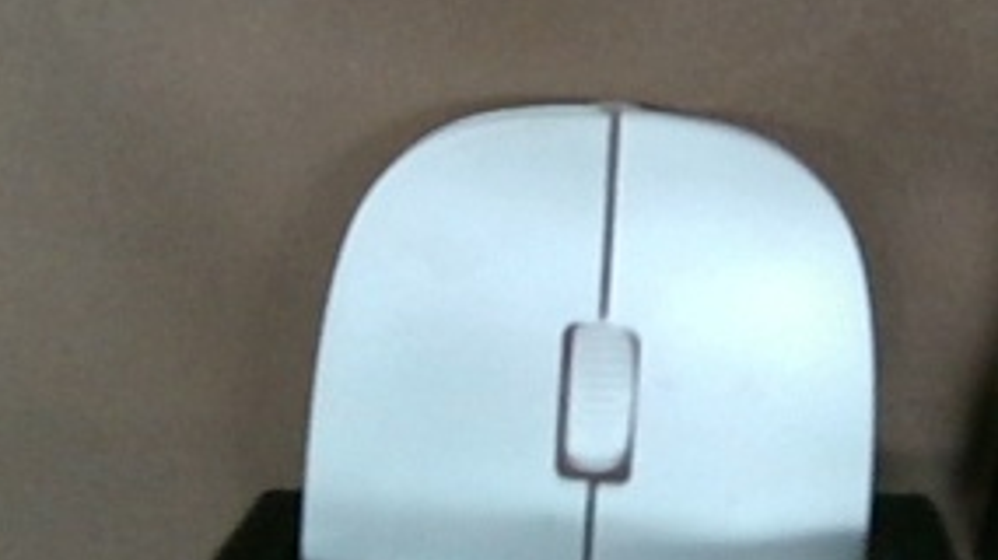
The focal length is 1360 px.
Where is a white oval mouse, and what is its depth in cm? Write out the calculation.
Location: (586, 477)
Opposite edges: (306, 514), (866, 514)
Apparent span = 866 − 306 = 560 px
Real span ≈ 5.5 cm
Depth = focal length × real span ÷ apparent span = 1360 × 5.5 ÷ 560 = 13.4 cm
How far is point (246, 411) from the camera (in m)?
0.152
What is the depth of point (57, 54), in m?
0.142
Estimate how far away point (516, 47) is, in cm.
14.4
